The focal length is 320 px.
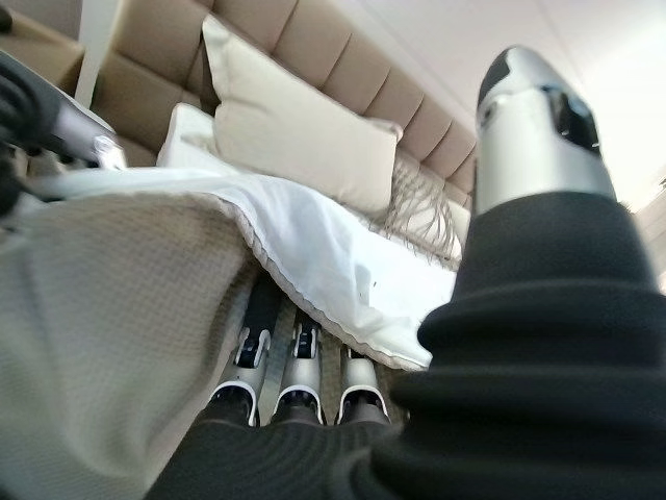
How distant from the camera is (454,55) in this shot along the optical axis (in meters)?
1.23

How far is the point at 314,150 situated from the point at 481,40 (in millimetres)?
907

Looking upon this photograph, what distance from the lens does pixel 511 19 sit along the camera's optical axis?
120.5 cm

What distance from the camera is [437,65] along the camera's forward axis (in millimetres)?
1233

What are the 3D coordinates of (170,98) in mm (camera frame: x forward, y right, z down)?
(847, -416, -414)

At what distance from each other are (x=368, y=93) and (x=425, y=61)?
1.063ft

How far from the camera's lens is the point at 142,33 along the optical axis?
0.78 m

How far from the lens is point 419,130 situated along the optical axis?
4.007 ft

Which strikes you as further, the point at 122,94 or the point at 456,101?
the point at 456,101

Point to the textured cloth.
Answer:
[114,313]

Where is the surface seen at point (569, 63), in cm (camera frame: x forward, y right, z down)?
(139.2, 106.2, -83.6)

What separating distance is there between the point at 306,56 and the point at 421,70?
20.51 inches

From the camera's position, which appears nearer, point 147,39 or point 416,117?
point 147,39

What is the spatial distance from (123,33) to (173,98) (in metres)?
0.17

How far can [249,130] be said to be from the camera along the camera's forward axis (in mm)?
754

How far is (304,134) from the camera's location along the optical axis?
0.83 meters

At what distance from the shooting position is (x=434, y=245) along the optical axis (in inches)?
41.94
